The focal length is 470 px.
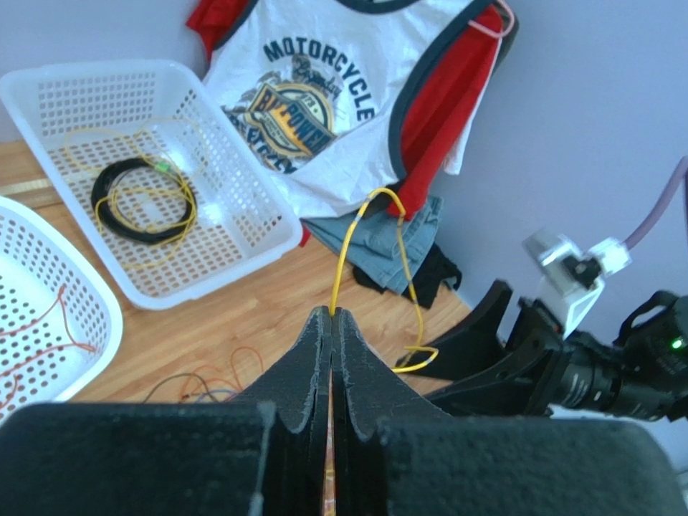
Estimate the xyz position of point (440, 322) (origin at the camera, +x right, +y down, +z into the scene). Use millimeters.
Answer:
(165, 110, 802)

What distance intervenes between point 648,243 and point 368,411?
755mm

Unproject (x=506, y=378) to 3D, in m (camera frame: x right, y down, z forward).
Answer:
(0.114, 0.085, 0.329)

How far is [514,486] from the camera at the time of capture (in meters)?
0.030

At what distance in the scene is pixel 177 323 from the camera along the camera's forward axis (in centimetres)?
59.8

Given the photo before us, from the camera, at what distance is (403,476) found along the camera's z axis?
31mm

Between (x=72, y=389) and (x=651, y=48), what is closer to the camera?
(x=72, y=389)

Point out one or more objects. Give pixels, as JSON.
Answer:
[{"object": "single yellow cable", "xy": [342, 254]}]

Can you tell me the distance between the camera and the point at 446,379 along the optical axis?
1.363ft

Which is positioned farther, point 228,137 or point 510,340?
point 228,137

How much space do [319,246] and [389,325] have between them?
0.178 meters

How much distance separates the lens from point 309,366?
0.306 ft

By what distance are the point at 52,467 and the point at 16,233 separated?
1.884 ft

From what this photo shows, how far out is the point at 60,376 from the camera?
49.4 centimetres

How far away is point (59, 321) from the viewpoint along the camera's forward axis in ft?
1.710

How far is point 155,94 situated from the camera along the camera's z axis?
70.0cm

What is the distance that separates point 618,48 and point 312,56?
42.2cm

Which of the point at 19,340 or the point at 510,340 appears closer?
the point at 510,340
